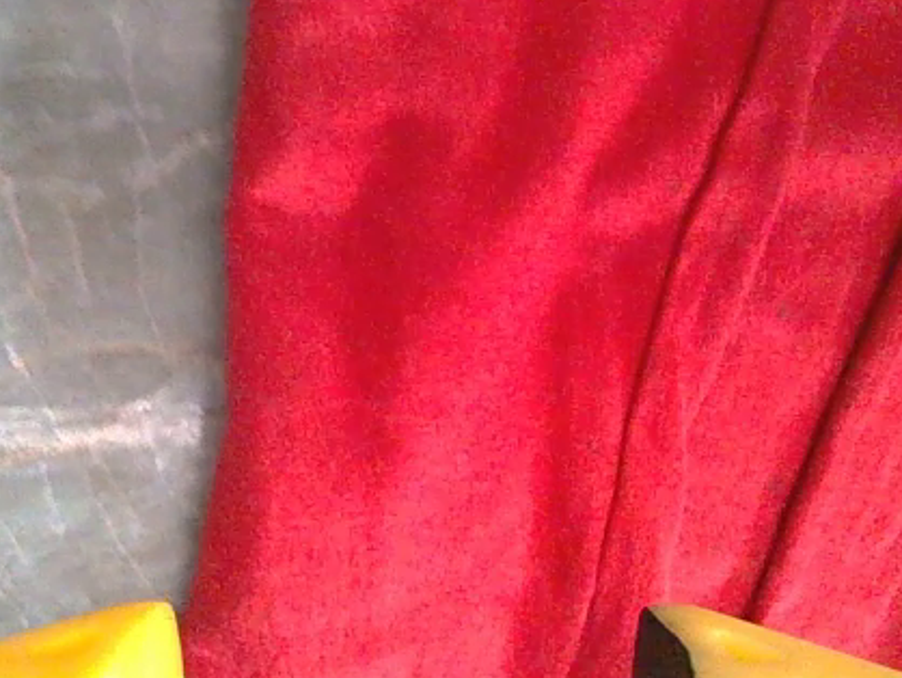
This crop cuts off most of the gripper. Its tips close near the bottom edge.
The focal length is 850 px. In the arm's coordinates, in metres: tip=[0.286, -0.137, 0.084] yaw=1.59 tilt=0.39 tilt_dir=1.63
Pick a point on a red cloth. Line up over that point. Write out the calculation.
Red cloth: at (661, 204)
Where the gripper would land: (262, 383)
Error right in the image ≈ 0.079 m
Error up in the image ≈ 0.023 m
Image right, in the arm's axes = (cos(yaw), sin(yaw)) = (cos(1.59), sin(1.59)) = (-0.019, 1.000)
Image up, in the arm's axes = (-sin(yaw), cos(yaw)) = (-1.000, -0.019)
Move = error right * image right + error up * image up = 0.079 * (-0.019, 1.000) + 0.023 * (-1.000, -0.019) = (-0.025, 0.079) m
Goal = tip + move = (0.286, -0.137) + (-0.025, 0.079) = (0.261, -0.058) m
Length of the move = sqrt((-0.025)^2 + 0.079^2) = 0.083 m
Lined up to begin with (within 0.02 m)? 0.083 >= 0.02, so no
